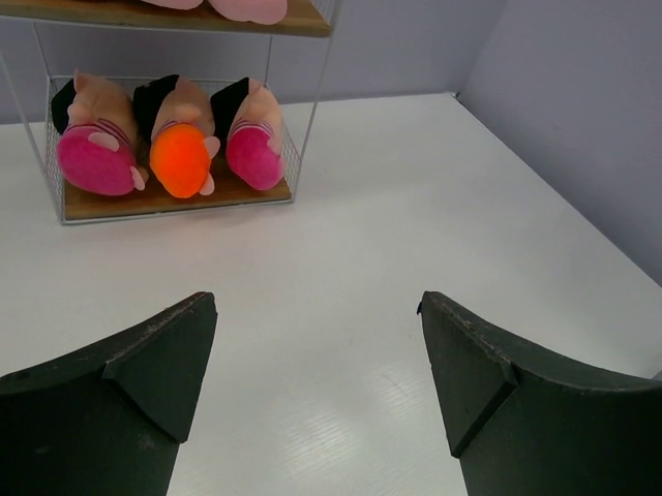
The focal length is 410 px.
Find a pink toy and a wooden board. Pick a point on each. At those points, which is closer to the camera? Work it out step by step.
Pink toy: at (97, 126), depth ≈ 45.9 cm
Wooden board: at (304, 21), depth ≈ 41.2 cm
Compare the depths: 41.2 < 45.9
Closer to the camera: wooden board
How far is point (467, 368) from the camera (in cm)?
10.3
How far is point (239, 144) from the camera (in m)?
0.498
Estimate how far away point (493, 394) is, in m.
0.085
